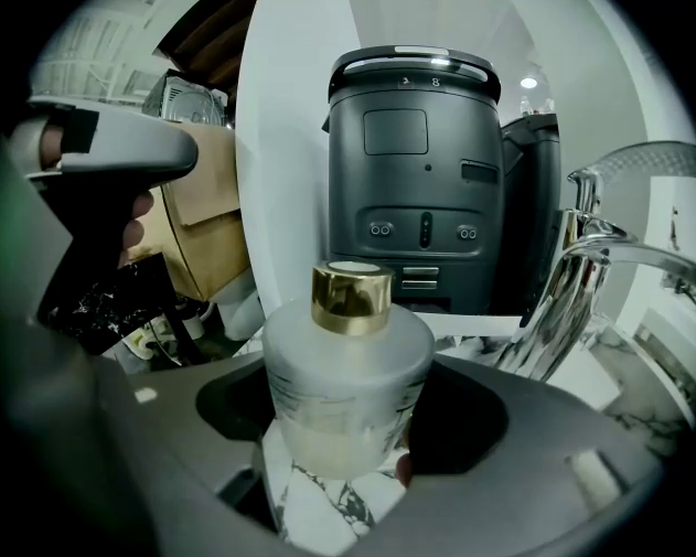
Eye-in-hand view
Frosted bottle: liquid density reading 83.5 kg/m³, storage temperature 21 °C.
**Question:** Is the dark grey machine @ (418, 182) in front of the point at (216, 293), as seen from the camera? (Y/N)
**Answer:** Y.

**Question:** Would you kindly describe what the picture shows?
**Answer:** A frosted bottle with a gold cap sits between the dark jaws of a gripper on a marbled surface, with a chrome tap to the right, a large dark machine behind and a cardboard box to the left.

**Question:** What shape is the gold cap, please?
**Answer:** Cylindrical.

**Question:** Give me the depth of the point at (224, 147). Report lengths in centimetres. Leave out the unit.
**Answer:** 32.2

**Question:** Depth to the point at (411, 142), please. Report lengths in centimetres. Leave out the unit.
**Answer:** 31.9

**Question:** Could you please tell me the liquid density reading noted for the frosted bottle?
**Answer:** 83.5 kg/m³.

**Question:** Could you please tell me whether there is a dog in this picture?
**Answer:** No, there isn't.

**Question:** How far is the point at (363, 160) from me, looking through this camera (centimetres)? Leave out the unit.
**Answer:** 36.6

